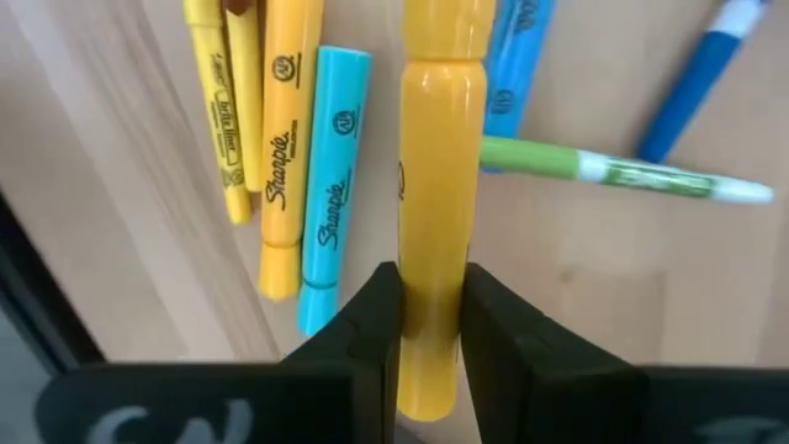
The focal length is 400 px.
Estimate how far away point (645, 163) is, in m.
0.146
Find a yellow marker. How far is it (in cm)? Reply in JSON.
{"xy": [435, 210], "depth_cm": 8.8}
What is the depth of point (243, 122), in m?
0.148
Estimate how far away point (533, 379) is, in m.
0.059
